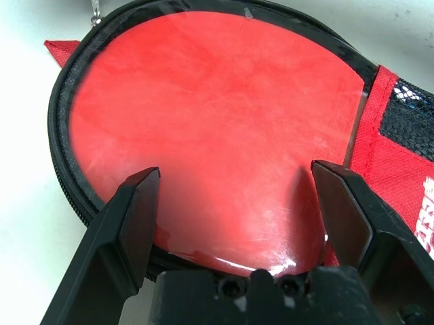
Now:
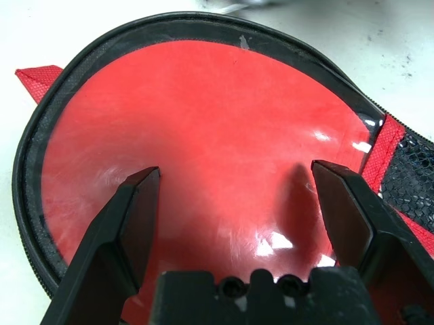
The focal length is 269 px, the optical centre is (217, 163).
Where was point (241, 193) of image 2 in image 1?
[271, 102]
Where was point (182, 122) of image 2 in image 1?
[230, 49]
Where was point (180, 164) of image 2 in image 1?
[225, 75]
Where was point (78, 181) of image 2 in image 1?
[145, 73]
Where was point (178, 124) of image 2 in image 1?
[227, 50]
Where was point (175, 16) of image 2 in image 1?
out of view
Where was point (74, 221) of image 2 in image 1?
[138, 96]
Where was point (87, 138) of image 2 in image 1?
[156, 47]
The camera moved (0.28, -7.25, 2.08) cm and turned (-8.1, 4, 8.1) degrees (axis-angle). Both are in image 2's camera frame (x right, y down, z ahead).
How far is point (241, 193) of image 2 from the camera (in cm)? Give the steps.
In image 1: (271, 102)
Lens distortion: small
Without the rotation = (271, 102) rotated by (8.1, -4, -8.1) degrees = (242, 55)
Parallax in y = 55 - 193 = -138 px
Pixels from centre = 55 - 163 = -108 px
Depth = (focal length * move down - pixels from centre * move ahead) / parallax = (269 * (-7.25) - (-108) * 2.08) / (-138) = (-1950.25 - (-224.64)) / (-138) = -1725.61 / (-138) = 12.5 cm
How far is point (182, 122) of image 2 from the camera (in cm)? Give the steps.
In image 1: (230, 49)
Lens distortion: small
Without the rotation = (230, 49) rotated by (8.1, -4, -8.1) degrees = (191, 1)
Parallax in y = 1 - 122 = -121 px
Pixels from centre = 1 - 163 = -162 px
Depth = (focal length * move down - pixels from centre * move ahead) / parallax = (269 * (-7.25) - (-162) * 2.08) / (-121) = (-1950.25 - (-336.96)) / (-121) = -1613.29 / (-121) = 13.3 cm
